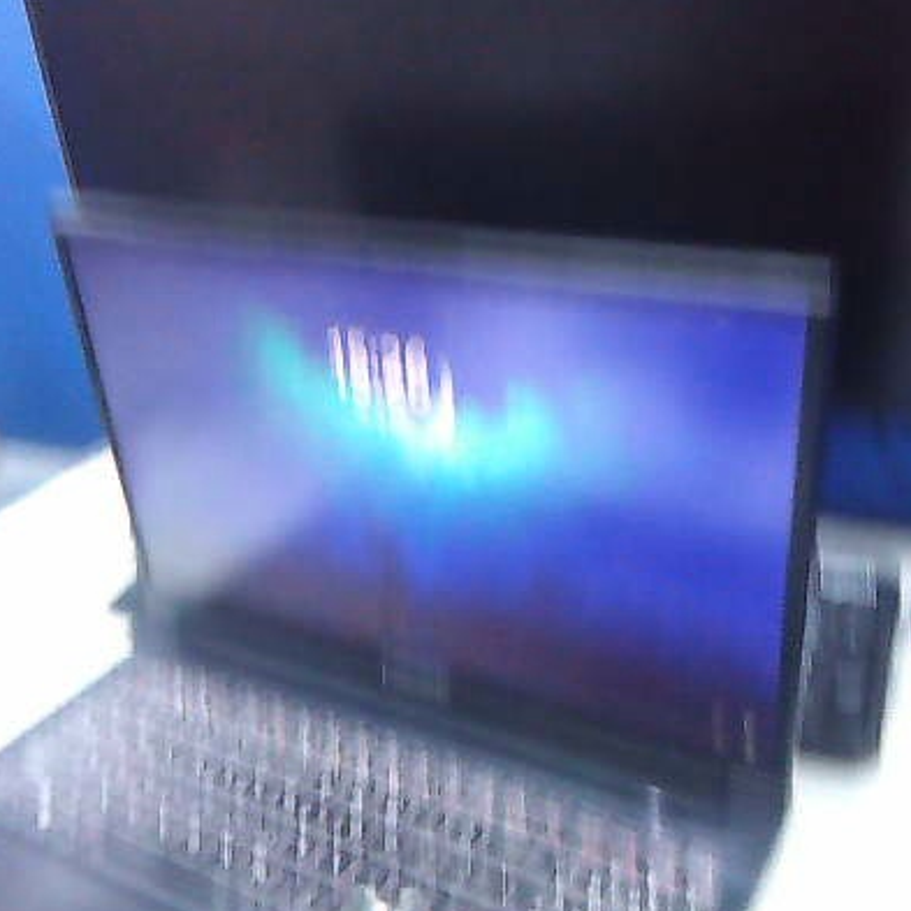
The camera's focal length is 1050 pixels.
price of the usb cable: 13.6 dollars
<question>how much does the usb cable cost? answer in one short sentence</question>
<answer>the usb cable costs 13.6 dollars.</answer>
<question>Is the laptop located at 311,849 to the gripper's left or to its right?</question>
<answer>The answer is left.</answer>
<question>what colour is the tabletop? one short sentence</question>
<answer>the tabletop is white.</answer>
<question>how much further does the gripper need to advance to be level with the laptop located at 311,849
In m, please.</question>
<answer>I'd say 0.236 metres.</answer>
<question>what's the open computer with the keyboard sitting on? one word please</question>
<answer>table</answer>
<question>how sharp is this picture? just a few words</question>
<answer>very blurry, motion smeared</answer>
